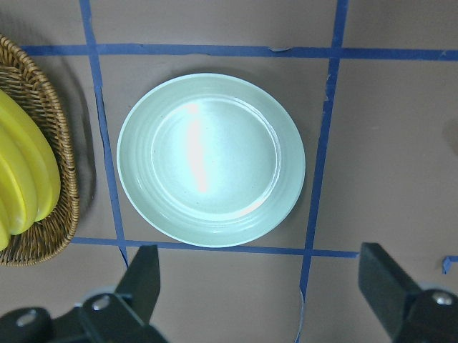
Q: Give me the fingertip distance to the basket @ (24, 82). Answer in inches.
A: 12.5 inches
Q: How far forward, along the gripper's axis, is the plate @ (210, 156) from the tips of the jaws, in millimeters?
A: 210 millimeters
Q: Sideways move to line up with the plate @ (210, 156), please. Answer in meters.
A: 0.042 meters left
